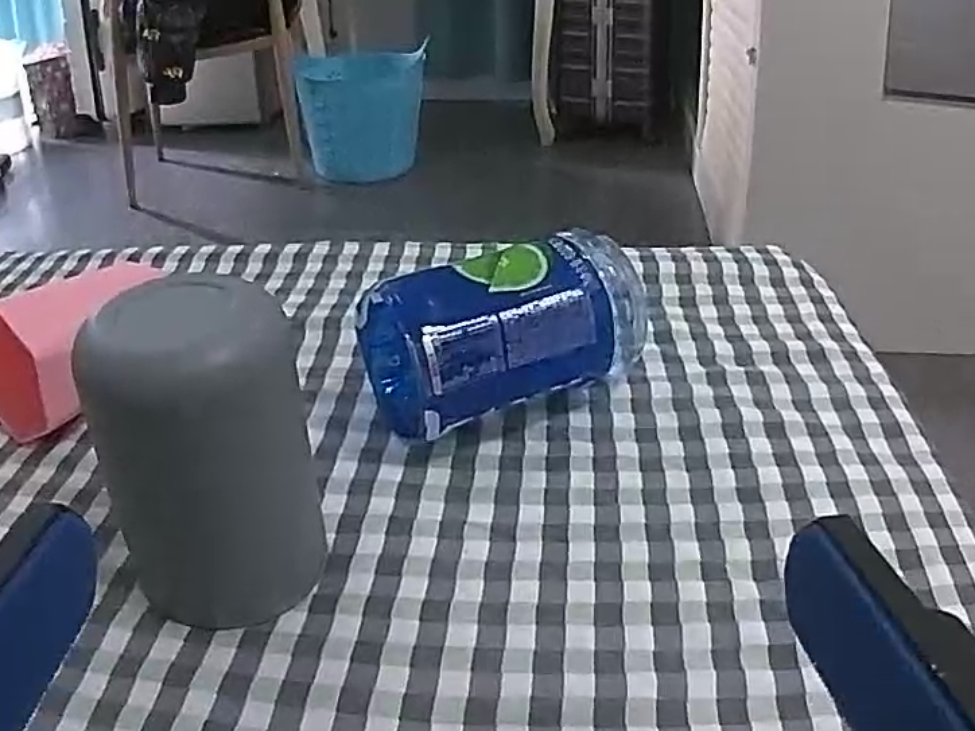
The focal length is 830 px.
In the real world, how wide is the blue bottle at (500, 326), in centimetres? Around 6.1 cm.
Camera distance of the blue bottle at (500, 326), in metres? Around 0.320 m.
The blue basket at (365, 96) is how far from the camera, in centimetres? Around 205.0 cm.
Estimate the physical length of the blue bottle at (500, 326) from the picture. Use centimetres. Around 12.1 cm.
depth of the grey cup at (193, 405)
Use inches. Around 8.7 in.
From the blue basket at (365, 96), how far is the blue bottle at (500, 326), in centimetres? Around 180.6 cm.
